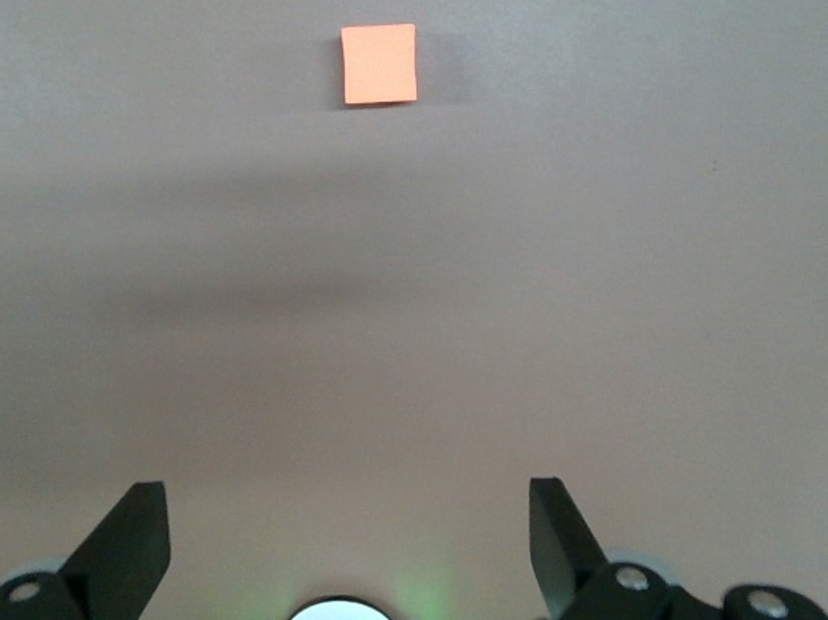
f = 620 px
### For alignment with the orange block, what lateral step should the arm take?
0.5 cm right

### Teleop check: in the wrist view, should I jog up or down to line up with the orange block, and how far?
18.3 cm up

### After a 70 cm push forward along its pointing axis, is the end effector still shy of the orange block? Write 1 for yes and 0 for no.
0

